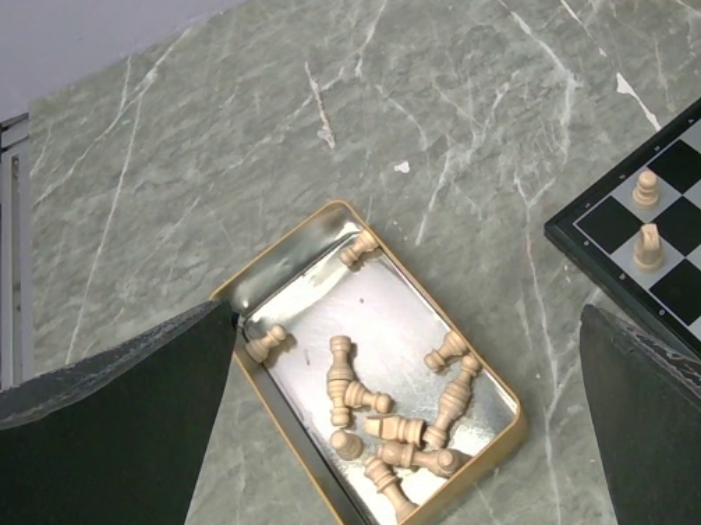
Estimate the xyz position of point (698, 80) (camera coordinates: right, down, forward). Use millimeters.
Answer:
(255, -134, 407)

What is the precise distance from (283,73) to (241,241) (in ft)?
0.554

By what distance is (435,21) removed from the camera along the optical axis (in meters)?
0.515

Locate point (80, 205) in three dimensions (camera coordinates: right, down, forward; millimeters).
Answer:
(-235, -51, 560)

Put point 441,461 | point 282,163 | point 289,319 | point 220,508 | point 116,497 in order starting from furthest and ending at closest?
point 282,163, point 289,319, point 220,508, point 441,461, point 116,497

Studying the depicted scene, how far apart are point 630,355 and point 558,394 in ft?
0.875

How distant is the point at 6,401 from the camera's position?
9.3cm

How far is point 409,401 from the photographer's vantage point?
383 millimetres

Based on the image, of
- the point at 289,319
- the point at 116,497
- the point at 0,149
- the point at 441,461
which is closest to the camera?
the point at 116,497

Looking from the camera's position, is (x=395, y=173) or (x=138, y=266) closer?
(x=395, y=173)

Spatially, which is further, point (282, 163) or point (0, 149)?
point (0, 149)

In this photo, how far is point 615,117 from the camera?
417mm

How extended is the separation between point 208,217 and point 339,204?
14.1cm

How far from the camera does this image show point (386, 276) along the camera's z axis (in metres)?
0.426

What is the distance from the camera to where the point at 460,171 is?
443 mm

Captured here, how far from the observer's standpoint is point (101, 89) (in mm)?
621

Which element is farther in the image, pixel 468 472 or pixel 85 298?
pixel 85 298

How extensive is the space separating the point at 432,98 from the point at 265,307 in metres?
0.211

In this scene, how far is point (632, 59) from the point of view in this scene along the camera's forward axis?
1.422 feet

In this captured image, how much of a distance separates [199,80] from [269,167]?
14.0 cm

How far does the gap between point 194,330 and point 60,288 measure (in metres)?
0.444

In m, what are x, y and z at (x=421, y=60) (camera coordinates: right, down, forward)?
(0.061, -0.171, 0.502)

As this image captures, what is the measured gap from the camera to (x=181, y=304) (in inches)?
18.80
